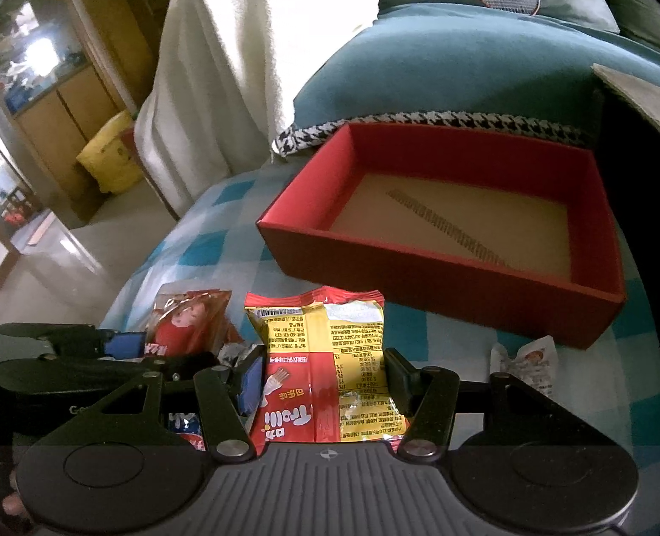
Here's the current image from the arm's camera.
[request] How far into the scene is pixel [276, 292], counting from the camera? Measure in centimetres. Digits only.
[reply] 30
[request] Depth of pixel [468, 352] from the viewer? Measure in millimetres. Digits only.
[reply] 217
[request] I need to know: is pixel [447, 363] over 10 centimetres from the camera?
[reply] Yes.
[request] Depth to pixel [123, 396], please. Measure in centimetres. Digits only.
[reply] 7
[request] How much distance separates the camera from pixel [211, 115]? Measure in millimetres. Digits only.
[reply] 407
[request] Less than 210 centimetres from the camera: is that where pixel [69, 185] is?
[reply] Yes.
